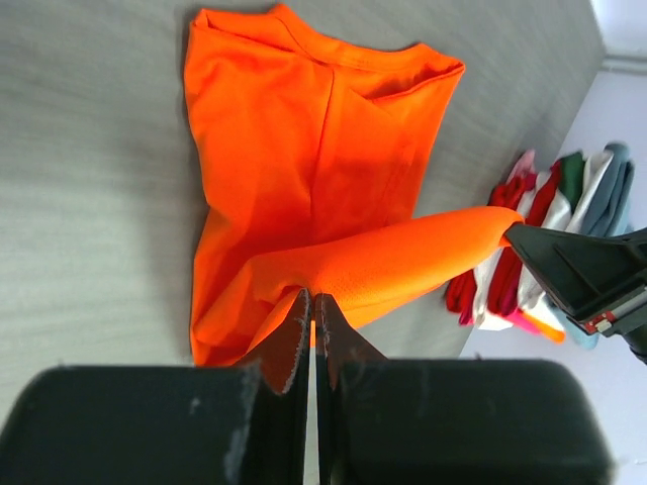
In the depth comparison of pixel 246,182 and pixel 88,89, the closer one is pixel 88,89.
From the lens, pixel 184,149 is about 0.21 meters away.
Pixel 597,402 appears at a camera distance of 0.67 meters.
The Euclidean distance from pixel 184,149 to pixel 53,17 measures 0.07 meters.
